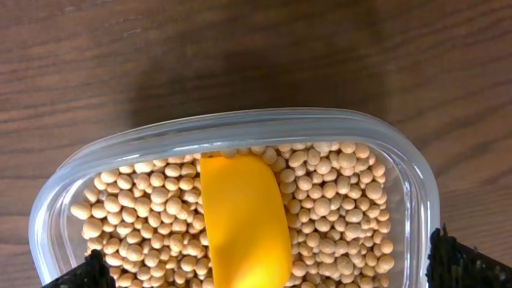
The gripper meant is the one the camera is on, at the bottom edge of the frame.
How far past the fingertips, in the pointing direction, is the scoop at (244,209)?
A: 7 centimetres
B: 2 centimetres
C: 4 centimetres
C: 4 centimetres

